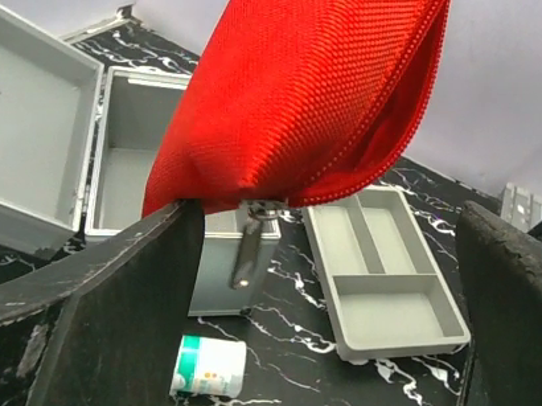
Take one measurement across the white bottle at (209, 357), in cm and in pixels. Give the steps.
Actual size ≈ 4.3 cm
Endpoints: (206, 393), (212, 338)
Size in the image = √((212 − 206)² + (393 − 338)²) = 55 px
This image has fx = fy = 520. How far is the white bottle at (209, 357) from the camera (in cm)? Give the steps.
Distance from the camera = focal length × actual size ÷ size in the image = 520 × 4.3 ÷ 55 = 40.7 cm
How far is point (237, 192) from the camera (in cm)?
12.5
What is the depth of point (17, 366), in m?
0.063
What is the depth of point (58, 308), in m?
0.075
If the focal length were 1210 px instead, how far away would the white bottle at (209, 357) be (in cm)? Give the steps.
Distance from the camera = focal length × actual size ÷ size in the image = 1210 × 4.3 ÷ 55 = 94.6 cm
